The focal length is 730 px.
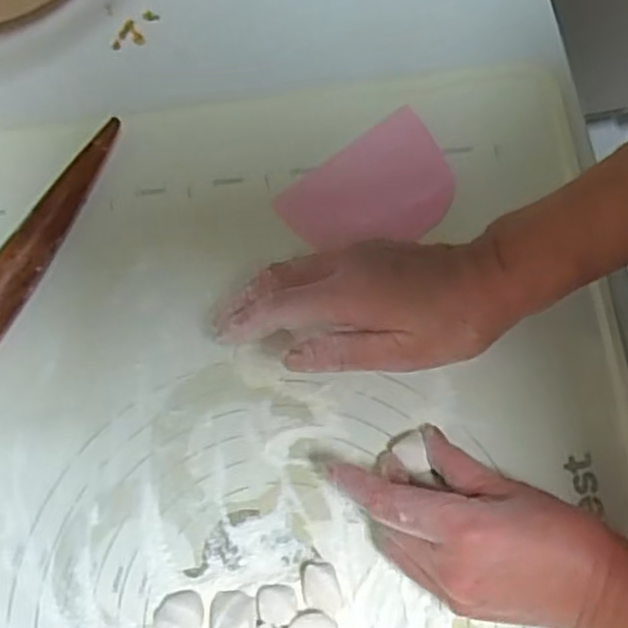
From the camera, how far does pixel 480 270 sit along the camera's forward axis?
0.345 m

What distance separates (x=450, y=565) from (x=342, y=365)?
10.6cm

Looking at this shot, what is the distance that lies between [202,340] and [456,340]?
16.6 centimetres

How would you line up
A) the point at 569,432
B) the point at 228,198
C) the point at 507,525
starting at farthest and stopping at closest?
the point at 228,198 > the point at 569,432 > the point at 507,525

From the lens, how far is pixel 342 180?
0.472 metres

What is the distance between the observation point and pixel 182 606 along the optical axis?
1.301 ft

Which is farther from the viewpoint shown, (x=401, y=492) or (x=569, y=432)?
(x=569, y=432)

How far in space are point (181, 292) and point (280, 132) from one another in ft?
0.403

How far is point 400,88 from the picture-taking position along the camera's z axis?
480mm

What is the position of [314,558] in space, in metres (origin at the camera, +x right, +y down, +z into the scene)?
(0.000, 0.138, 0.411)

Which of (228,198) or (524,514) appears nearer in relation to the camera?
(524,514)

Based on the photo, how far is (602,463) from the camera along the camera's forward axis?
1.370ft

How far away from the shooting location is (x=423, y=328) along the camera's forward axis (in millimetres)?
346

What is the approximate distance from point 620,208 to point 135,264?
0.923ft

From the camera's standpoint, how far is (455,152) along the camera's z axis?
469 millimetres

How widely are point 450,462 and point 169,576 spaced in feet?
0.560

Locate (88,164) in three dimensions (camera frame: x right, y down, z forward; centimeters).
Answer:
(-13.9, -9.3, 45.8)

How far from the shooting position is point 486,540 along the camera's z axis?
33.5 cm

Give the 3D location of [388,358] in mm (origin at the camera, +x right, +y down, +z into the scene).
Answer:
(36, 21, 350)

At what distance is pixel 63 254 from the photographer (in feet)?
1.460

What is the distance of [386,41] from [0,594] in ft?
1.393

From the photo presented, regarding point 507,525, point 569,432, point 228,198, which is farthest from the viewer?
point 228,198
